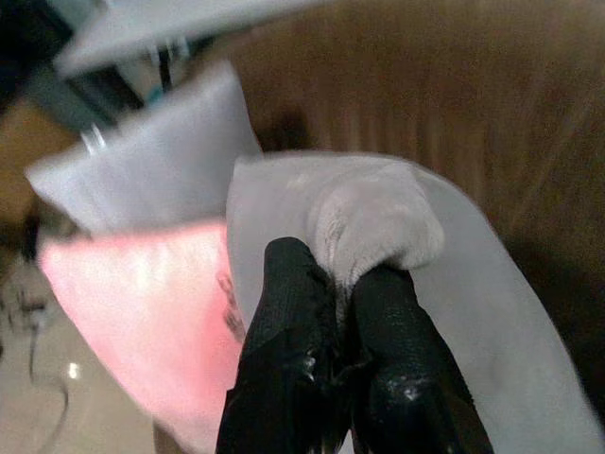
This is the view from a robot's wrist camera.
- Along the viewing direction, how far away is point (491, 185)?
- 40.5 centimeters
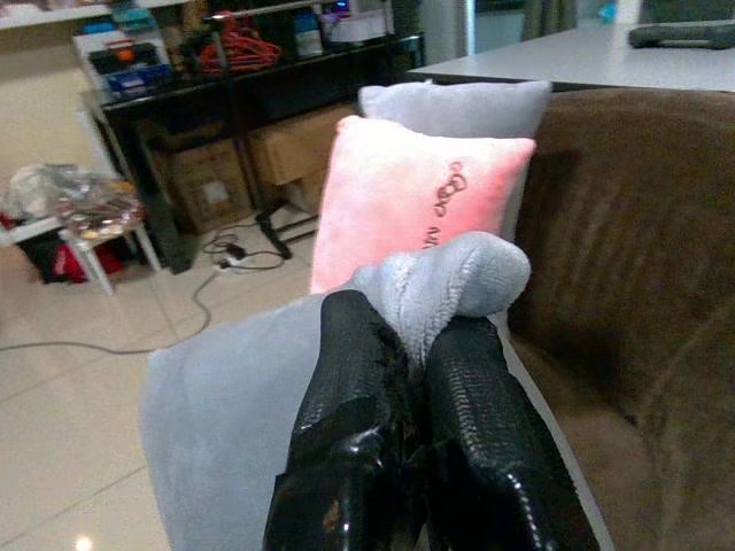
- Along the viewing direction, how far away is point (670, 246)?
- 52.8 centimeters
